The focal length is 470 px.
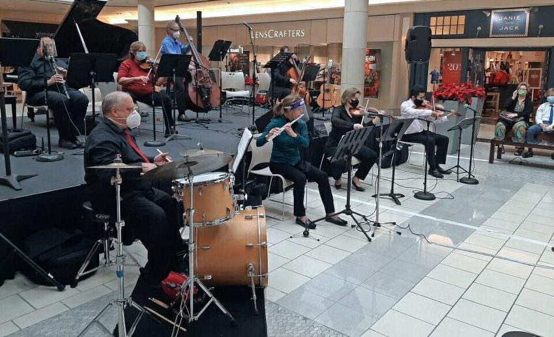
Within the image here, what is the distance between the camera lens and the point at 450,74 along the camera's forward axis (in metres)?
12.2

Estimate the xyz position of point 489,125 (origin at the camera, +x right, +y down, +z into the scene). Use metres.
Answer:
(5.62, -1.14, 12.57)

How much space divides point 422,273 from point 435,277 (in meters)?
0.11

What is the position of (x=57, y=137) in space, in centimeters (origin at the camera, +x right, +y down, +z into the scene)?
(-285, -40, 616)

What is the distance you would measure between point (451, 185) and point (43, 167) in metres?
5.19

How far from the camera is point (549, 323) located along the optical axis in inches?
123

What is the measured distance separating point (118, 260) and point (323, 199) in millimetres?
2745

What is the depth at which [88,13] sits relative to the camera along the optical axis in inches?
233

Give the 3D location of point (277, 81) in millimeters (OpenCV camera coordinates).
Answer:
(17, -1482, 8047)

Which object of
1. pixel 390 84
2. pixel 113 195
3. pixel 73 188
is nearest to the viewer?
pixel 113 195

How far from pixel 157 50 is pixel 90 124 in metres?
11.9

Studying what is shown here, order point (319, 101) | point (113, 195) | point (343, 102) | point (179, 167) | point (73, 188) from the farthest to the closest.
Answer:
1. point (319, 101)
2. point (343, 102)
3. point (73, 188)
4. point (113, 195)
5. point (179, 167)

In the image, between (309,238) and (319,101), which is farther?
(319,101)

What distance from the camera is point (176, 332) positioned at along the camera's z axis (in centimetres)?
287

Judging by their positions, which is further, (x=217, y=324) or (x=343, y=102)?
(x=343, y=102)

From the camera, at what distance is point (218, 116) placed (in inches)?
347

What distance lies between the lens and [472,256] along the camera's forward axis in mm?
4230

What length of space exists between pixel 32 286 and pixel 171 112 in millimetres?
3391

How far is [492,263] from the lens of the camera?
4.09 metres

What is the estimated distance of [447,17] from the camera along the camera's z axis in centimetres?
1191

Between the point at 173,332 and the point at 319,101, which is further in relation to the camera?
the point at 319,101

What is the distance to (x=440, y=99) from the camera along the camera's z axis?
880cm

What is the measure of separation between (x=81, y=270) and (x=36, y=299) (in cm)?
35
